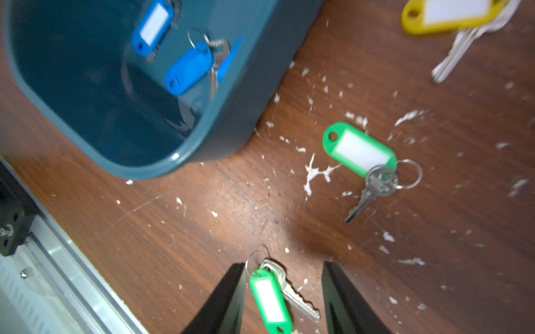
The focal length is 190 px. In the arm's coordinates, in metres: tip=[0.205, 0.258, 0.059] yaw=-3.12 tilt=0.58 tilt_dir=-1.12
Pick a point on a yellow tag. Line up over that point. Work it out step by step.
Yellow tag: pixel (428, 16)
Going straight down, the gripper lands at: (299, 248)
Gap right in the picture ≈ 0.078 m
Gap up in the picture ≈ 0.135 m
Picture right, in the arm's axes = (cos(yaw), sin(yaw)) = (cos(-3.12), sin(-3.12)) = (-1.000, -0.022)
Picture up, in the arm's axes = (-sin(yaw), cos(yaw)) = (0.022, -1.000)
Move = gap right * picture right + gap up * picture up = 0.078 * (-1.000, -0.022) + 0.135 * (0.022, -1.000) = (-0.075, -0.137) m
New position = tip + move = (0.205, 0.258) + (-0.075, -0.137) = (0.130, 0.121) m
Distance to move = sqrt((-0.075)^2 + (-0.137)^2) = 0.156 m
Already lined up (within 0.02 m)? 0.156 >= 0.02, so no
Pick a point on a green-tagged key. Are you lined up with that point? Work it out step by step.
Green-tagged key: pixel (264, 284)
Going straight down, the gripper lands at: (299, 248)
Gap right in the picture ≈ -0.025 m
Gap up in the picture ≈ -0.025 m
Picture right, in the arm's axes = (cos(yaw), sin(yaw)) = (cos(-3.12), sin(-3.12)) = (-1.000, -0.022)
Picture up, in the arm's axes = (-sin(yaw), cos(yaw)) = (0.022, -1.000)
Move = gap right * picture right + gap up * picture up = -0.025 * (-1.000, -0.022) + (-0.025) * (0.022, -1.000) = (0.024, 0.026) m
New position = tip + move = (0.205, 0.258) + (0.024, 0.026) = (0.229, 0.284) m
Distance to move = sqrt(0.024^2 + 0.026^2) = 0.035 m
Lined up (within 0.02 m)? 0.035 >= 0.02, so no
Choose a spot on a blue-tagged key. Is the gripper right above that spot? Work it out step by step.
Blue-tagged key: pixel (192, 66)
Going straight down, the gripper lands at: (299, 248)
Gap right in the picture ≈ -0.084 m
Gap up in the picture ≈ 0.130 m
Picture right, in the arm's axes = (cos(yaw), sin(yaw)) = (cos(-3.12), sin(-3.12)) = (-1.000, -0.022)
Picture up, in the arm's axes = (-sin(yaw), cos(yaw)) = (0.022, -1.000)
Move = gap right * picture right + gap up * picture up = -0.084 * (-1.000, -0.022) + 0.130 * (0.022, -1.000) = (0.087, -0.128) m
New position = tip + move = (0.205, 0.258) + (0.087, -0.128) = (0.292, 0.130) m
Distance to move = sqrt(0.087^2 + (-0.128)^2) = 0.155 m
Lined up (within 0.02 m)? 0.155 >= 0.02, so no
